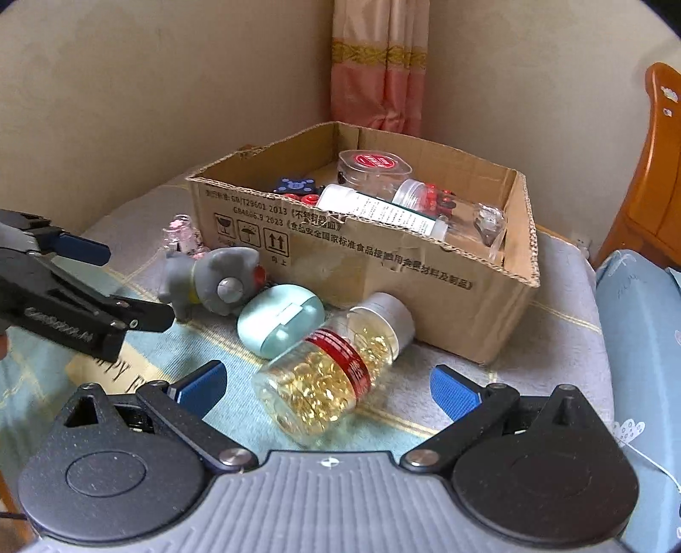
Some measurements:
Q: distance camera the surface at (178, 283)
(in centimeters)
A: 19.1 cm
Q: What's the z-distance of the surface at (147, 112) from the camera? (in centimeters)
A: 35.2 cm
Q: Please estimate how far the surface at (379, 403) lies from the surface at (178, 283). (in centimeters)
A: 14.6 cm
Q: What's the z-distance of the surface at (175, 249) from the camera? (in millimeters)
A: 212 mm
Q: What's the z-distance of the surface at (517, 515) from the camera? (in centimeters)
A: 3.5 cm
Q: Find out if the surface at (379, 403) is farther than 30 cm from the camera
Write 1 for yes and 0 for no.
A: 0
